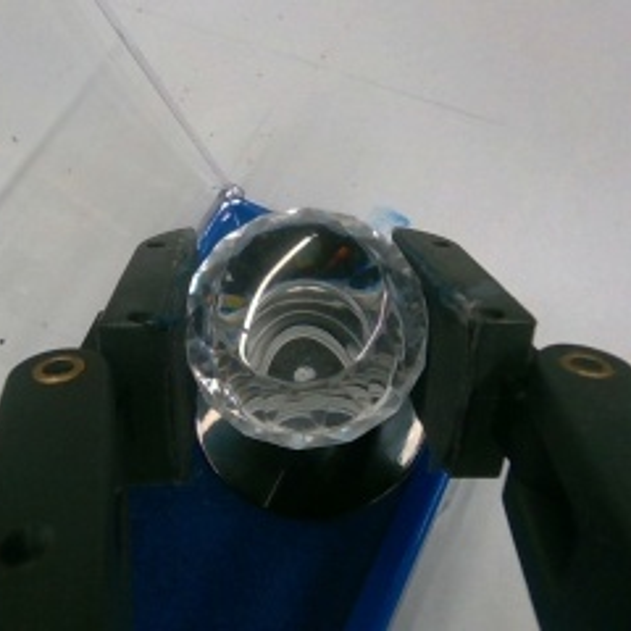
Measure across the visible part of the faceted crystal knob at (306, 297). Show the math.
Physical size ≈ 3.9 cm
Edges: (306, 211), (306, 448)
Apparent size = 448 - 211 = 237 px
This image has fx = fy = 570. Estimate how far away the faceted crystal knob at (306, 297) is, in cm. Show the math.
Distance = focal length · physical size / apparent size = 570 · 3.9 / 237 = 9.4 cm
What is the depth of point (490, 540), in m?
0.136
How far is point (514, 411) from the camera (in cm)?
8.3
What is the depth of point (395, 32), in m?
0.196
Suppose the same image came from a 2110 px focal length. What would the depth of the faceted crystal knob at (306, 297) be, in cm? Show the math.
Distance = focal length · physical size / apparent size = 2110 · 3.9 / 237 = 34.7 cm
